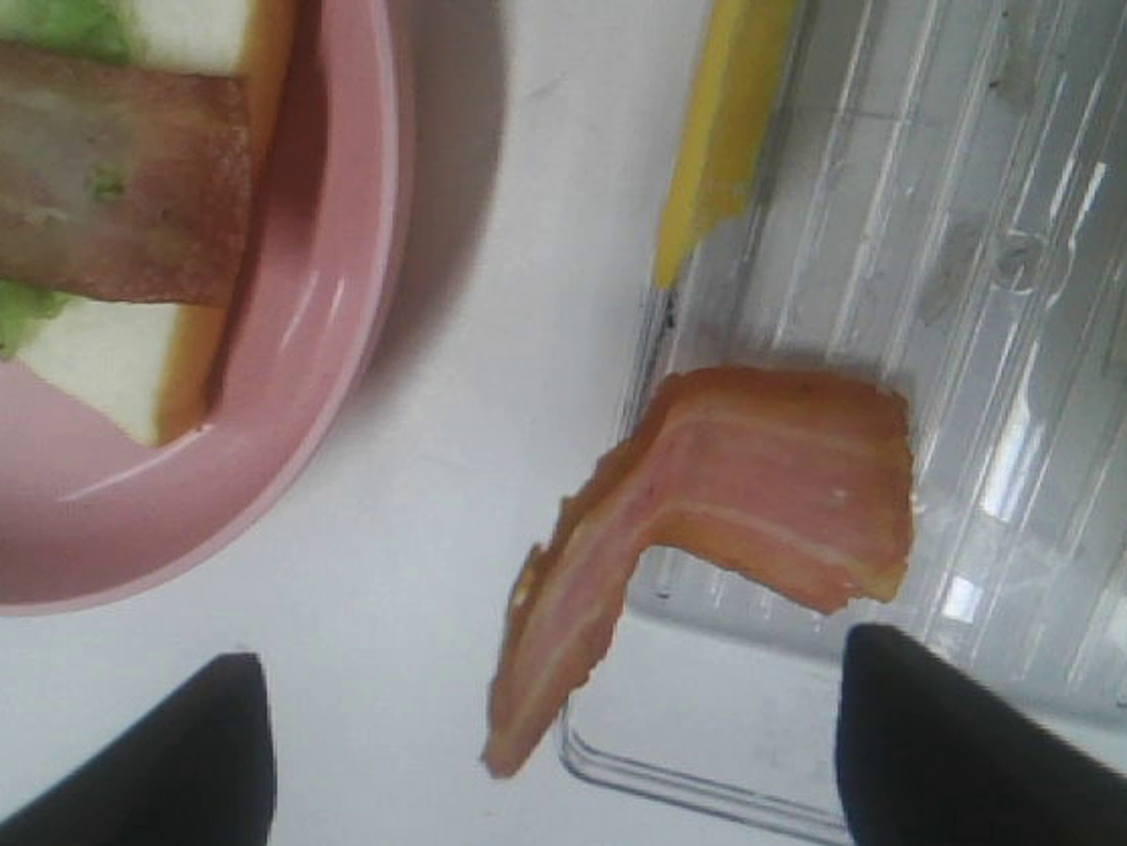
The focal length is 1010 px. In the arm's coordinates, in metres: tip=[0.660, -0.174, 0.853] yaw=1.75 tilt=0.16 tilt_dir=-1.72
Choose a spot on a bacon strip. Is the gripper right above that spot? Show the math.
Bacon strip: at (47, 171)
Where the gripper would land: (554, 644)
Error right in the picture ≈ -0.099 m
Error up in the picture ≈ 0.057 m
Picture right, in the arm's axes = (cos(yaw), sin(yaw)) = (cos(1.75), sin(1.75)) = (-0.178, 0.984)
Picture up, in the arm's axes = (-sin(yaw), cos(yaw)) = (-0.984, -0.178)
Move = error right × picture right + error up × picture up = -0.099 × (-0.178, 0.984) + 0.057 × (-0.984, -0.178) = (-0.038, -0.108) m
Target = tip + move = (0.660, -0.174) + (-0.038, -0.108) = (0.622, -0.282) m
Distance to move = √((-0.038)² + (-0.108)²) = 0.114 m
Lined up (within 0.02 m)? 0.114 ≥ 0.02, so no
